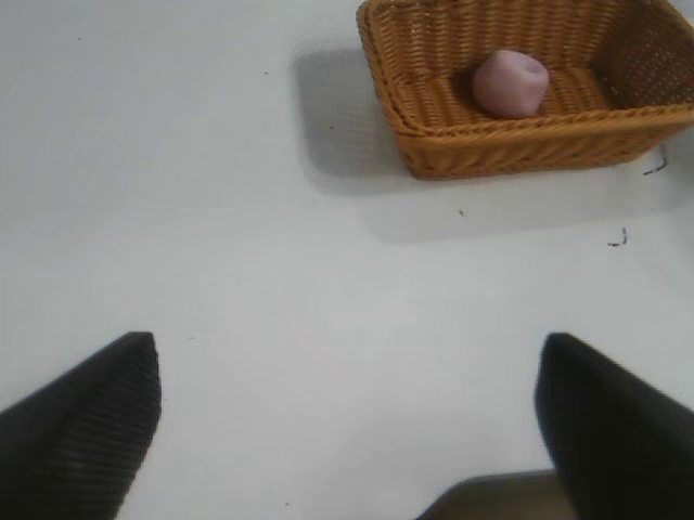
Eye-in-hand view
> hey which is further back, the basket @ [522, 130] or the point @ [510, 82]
point @ [510, 82]
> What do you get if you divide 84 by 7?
It's 12.
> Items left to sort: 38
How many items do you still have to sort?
There are 38 items left to sort.
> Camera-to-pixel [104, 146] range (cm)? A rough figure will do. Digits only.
45
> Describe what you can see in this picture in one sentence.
A brown woven basket with a pinkish, rounded lump inside sits on a white surface with a few dark marks, and two blurry dark gripper fingers show at the lower sides.
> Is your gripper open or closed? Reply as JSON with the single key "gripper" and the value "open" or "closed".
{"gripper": "open"}
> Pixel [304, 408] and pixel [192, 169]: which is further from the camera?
pixel [192, 169]
